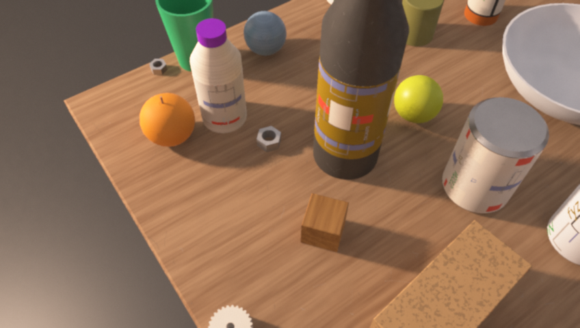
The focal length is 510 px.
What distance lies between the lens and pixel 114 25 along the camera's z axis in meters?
2.033

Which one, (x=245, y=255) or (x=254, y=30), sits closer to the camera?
(x=245, y=255)

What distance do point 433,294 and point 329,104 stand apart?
7.72 inches

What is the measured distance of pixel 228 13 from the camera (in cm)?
207.9

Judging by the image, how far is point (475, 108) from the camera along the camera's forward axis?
0.491m

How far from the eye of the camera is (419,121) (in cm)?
59.7

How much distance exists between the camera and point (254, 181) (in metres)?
0.572

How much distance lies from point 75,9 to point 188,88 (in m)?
1.704

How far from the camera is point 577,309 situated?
1.603ft

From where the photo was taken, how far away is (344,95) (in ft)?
1.526

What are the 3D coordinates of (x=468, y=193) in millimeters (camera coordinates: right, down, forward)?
(184, 30, 525)

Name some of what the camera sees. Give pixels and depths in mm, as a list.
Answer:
- cup [184,24]: 596 mm
- ball [265,33]: 645 mm
- can [494,154]: 466 mm
- nut [156,64]: 672 mm

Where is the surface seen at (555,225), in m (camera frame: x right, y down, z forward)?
(0.268, 0.062, 0.514)

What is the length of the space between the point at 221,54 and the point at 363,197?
216mm

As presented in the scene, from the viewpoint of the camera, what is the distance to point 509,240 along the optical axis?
530 mm

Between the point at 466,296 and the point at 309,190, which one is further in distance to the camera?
the point at 309,190

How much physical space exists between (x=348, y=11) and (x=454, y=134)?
0.266 meters
